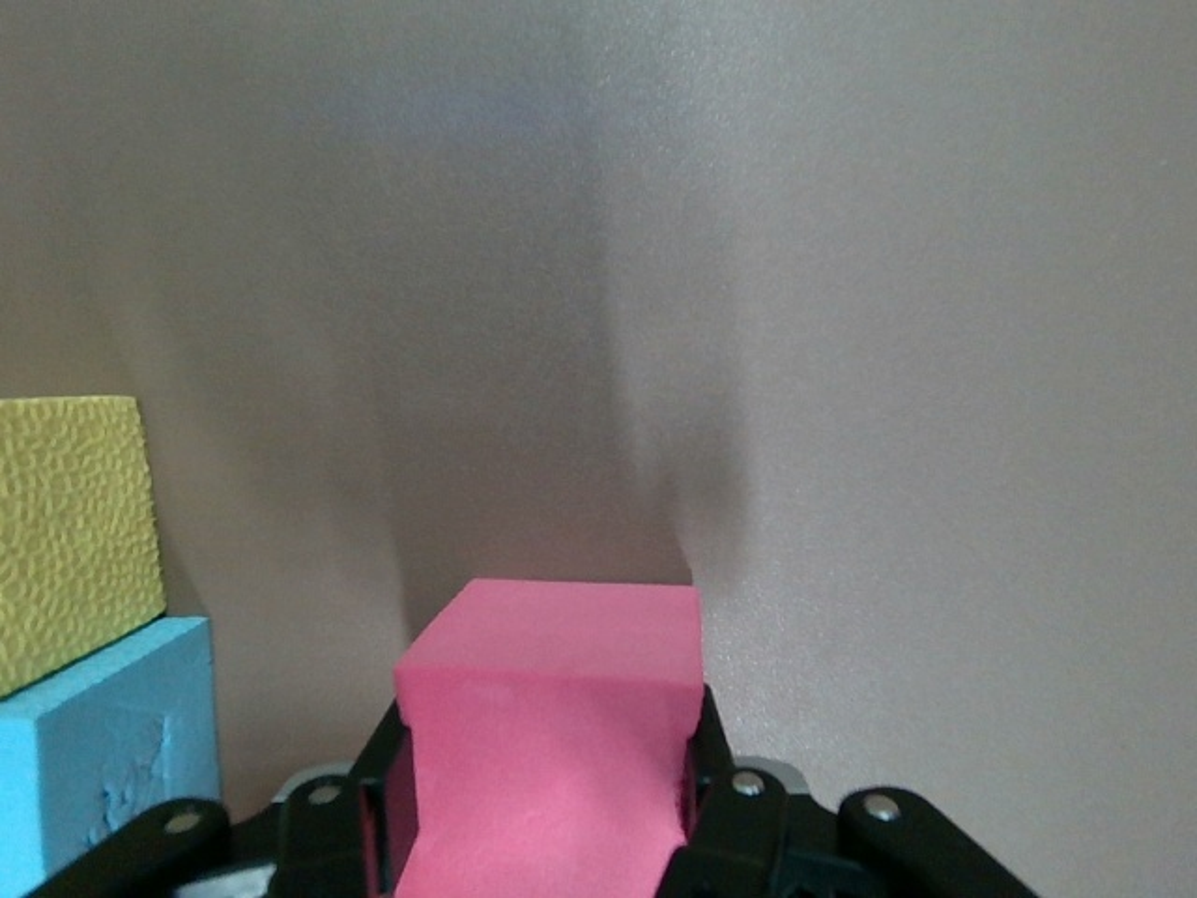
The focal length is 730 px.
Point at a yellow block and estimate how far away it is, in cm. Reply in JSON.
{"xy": [66, 534], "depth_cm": 16.1}
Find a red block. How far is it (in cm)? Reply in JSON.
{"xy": [548, 739], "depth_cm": 13.4}
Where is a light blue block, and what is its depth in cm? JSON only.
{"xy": [103, 749], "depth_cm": 15.5}
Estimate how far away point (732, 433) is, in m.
0.19
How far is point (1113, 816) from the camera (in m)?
0.20
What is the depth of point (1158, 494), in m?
0.19
